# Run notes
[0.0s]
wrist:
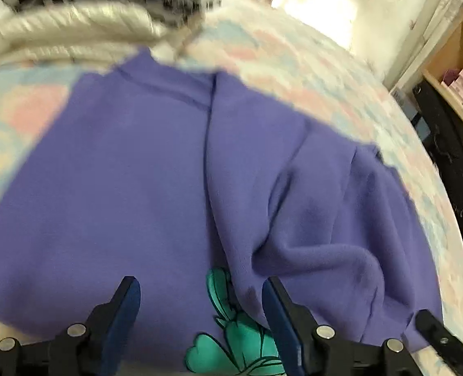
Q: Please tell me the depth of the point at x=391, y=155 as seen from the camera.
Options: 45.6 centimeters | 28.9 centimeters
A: 45.6 centimeters
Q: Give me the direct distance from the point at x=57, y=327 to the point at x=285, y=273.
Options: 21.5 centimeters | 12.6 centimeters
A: 12.6 centimeters
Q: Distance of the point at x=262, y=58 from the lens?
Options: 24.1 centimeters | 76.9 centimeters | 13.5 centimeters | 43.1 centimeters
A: 43.1 centimeters
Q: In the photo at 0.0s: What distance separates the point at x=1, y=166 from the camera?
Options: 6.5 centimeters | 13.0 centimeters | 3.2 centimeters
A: 13.0 centimeters
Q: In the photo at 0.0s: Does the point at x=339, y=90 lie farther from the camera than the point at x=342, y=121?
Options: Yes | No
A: Yes
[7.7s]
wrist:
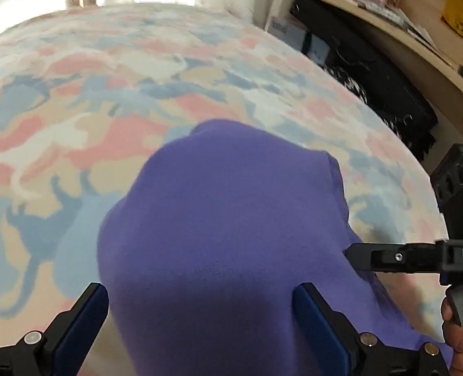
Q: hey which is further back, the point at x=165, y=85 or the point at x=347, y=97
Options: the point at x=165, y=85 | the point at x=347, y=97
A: the point at x=347, y=97
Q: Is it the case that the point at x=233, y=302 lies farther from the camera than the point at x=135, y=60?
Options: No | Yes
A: No
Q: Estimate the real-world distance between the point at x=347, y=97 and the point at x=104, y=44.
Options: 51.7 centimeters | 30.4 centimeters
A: 51.7 centimeters
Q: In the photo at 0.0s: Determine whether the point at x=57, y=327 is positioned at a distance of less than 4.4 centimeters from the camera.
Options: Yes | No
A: No
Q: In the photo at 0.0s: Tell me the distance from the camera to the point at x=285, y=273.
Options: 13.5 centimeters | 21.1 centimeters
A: 13.5 centimeters
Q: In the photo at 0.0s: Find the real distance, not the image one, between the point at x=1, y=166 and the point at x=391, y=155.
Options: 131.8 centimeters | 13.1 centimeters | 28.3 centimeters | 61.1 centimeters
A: 61.1 centimeters
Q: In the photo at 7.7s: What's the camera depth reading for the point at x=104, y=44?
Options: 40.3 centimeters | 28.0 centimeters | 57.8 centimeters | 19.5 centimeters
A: 40.3 centimeters
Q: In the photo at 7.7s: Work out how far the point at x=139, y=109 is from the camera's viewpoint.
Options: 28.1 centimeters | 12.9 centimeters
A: 28.1 centimeters
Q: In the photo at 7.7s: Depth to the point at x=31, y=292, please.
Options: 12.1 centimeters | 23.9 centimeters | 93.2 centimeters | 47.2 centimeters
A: 12.1 centimeters
